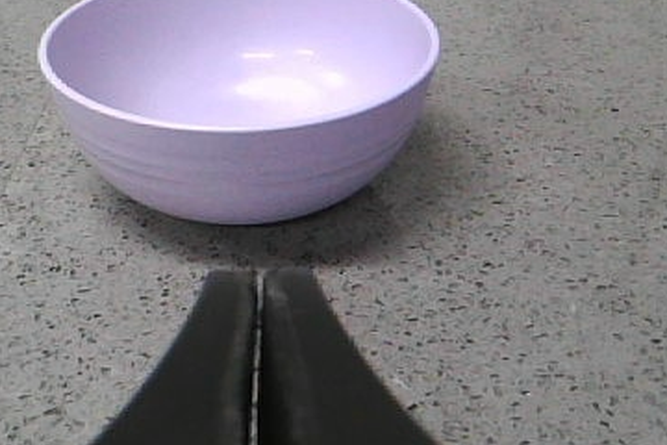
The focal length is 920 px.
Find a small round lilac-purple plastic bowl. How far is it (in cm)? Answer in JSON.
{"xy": [239, 91], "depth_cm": 36.6}
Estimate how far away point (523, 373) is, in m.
0.254
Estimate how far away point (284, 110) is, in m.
0.361
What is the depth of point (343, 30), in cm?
35.7
